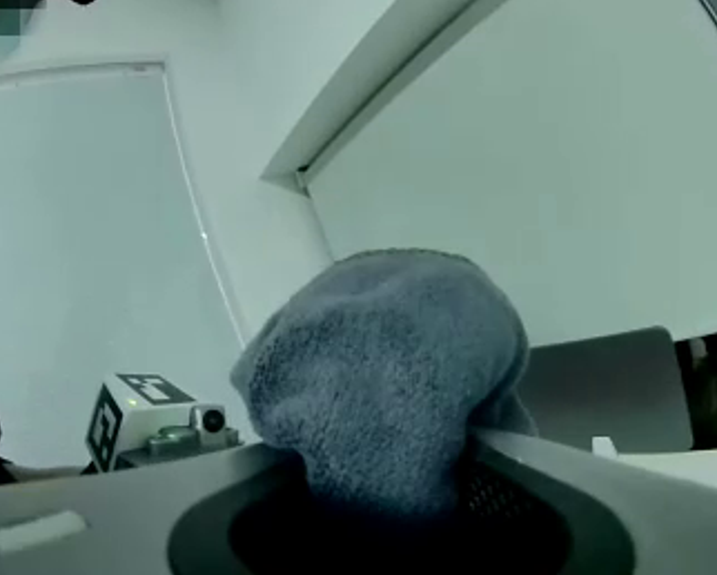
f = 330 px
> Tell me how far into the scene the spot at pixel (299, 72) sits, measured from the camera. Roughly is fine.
Close to 88 cm.
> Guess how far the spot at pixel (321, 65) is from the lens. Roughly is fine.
Roughly 80 cm from the viewpoint.
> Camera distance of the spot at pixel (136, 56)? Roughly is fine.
104 cm, roughly.
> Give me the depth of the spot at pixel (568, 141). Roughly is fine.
The spot at pixel (568, 141) sits about 55 cm away.
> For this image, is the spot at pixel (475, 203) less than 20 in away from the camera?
nope
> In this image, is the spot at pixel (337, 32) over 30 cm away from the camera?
yep
